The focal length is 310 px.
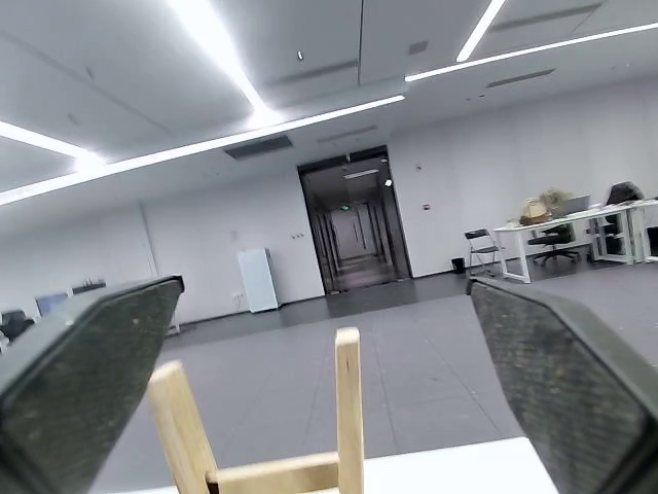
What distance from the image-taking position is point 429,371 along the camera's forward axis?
89.22 inches

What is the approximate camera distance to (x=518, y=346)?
0.07 meters

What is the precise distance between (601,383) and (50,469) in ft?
0.30

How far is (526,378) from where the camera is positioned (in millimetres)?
69

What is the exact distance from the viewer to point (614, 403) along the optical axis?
4.8 cm

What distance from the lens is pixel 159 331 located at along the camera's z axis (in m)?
0.08

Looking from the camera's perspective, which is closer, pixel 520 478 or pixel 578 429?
pixel 578 429

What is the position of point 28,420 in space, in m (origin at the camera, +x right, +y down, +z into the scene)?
(-0.044, 0.023, 0.045)

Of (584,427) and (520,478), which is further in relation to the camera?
(520,478)

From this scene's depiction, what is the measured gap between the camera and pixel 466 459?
391 millimetres

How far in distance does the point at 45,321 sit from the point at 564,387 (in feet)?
0.32

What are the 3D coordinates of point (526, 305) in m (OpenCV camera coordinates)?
(0.044, 0.009, 0.069)

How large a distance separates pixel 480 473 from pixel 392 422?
5.141ft

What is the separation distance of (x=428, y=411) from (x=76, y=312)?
2.05 m

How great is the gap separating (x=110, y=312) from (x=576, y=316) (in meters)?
0.09

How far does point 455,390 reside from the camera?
6.412 ft

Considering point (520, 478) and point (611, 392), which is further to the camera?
point (520, 478)

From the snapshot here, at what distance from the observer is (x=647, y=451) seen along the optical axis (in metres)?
0.04

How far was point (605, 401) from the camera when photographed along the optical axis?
0.05 meters

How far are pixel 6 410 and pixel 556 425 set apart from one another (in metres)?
0.09

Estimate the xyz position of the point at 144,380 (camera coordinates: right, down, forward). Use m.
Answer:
(-0.044, 0.027, 0.075)
